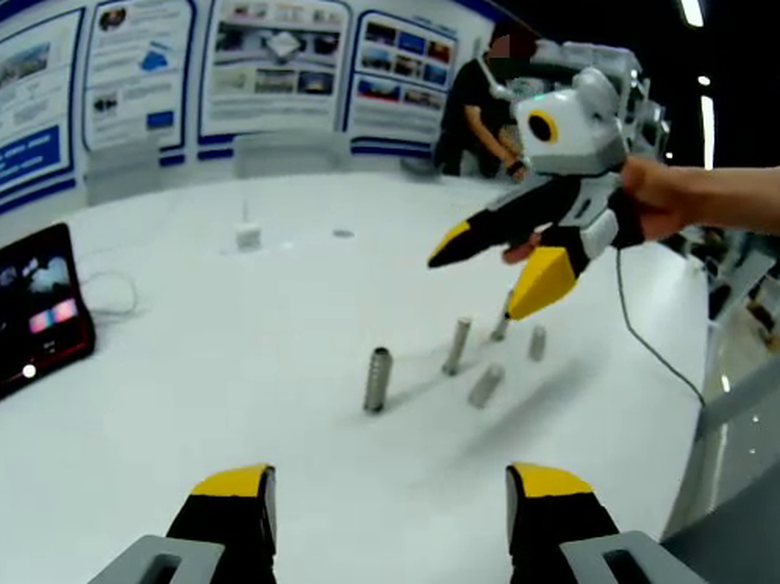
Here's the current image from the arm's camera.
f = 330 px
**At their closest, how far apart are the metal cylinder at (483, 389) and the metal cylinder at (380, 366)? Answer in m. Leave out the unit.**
0.07

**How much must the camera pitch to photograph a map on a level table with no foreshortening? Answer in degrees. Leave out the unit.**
61

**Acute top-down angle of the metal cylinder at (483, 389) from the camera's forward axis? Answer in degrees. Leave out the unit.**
34

